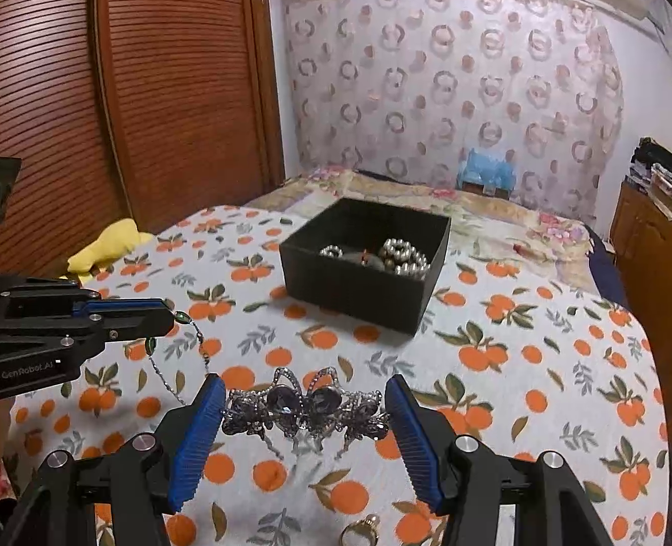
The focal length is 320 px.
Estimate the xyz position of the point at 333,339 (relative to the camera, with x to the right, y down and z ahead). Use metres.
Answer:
(-0.002, 0.054, 0.252)

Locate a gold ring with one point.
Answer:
[357,533]

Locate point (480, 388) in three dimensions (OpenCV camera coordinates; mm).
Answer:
(109, 82, 203)

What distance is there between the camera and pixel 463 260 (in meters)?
0.34

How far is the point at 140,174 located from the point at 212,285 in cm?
75.6

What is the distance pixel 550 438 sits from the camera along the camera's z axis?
16.0 centimetres

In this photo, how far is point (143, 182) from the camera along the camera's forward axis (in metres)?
0.83

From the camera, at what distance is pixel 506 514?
0.406 feet

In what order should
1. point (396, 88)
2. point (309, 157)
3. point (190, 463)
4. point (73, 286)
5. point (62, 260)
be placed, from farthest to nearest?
point (309, 157), point (396, 88), point (62, 260), point (73, 286), point (190, 463)

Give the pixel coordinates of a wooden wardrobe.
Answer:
(52, 111)

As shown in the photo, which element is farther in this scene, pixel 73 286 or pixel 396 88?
pixel 396 88

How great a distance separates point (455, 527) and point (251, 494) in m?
0.15

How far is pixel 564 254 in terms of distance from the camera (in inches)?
37.47

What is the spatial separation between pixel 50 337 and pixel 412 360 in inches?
9.19

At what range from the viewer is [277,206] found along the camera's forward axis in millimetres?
1143

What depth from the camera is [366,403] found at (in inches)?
3.99

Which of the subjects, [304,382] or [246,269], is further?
[246,269]

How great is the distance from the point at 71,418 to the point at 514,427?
345 mm

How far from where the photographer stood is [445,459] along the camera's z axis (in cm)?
6.9
